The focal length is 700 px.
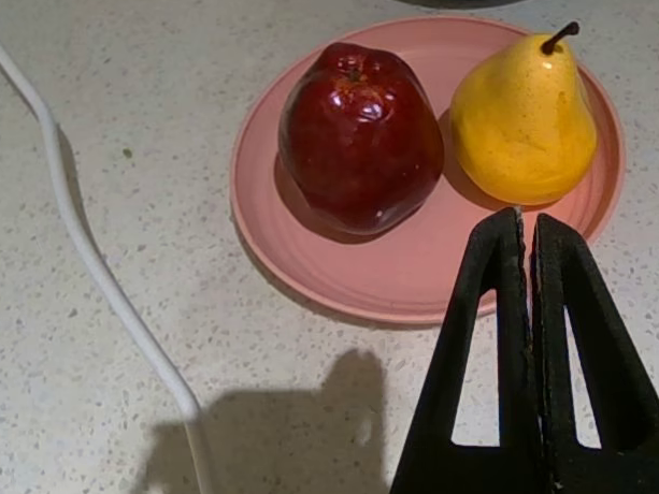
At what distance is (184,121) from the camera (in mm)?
416

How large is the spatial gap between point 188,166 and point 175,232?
4.3 cm

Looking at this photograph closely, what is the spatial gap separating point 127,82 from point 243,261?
15.7cm

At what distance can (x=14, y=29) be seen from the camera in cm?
48.7

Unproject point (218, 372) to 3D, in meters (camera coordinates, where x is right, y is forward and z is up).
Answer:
(-0.048, 0.324, -0.056)

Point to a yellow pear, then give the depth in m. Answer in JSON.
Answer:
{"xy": [523, 124], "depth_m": 0.290}

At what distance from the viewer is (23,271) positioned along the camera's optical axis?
14.82 inches

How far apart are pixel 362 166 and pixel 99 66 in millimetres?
235

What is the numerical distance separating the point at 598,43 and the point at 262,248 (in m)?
0.238

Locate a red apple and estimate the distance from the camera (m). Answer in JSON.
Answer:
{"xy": [359, 137], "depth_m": 0.286}

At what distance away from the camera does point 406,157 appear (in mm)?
295

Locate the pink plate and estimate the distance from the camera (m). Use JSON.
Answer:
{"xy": [405, 276], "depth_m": 0.326}

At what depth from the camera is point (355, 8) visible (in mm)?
452

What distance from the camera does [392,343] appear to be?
12.41 inches

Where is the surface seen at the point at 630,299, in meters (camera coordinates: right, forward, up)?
(0.140, 0.306, -0.024)

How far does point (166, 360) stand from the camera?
331mm

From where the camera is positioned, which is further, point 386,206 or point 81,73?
point 81,73

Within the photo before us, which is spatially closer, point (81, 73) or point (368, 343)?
point (368, 343)

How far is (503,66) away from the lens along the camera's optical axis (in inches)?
11.38
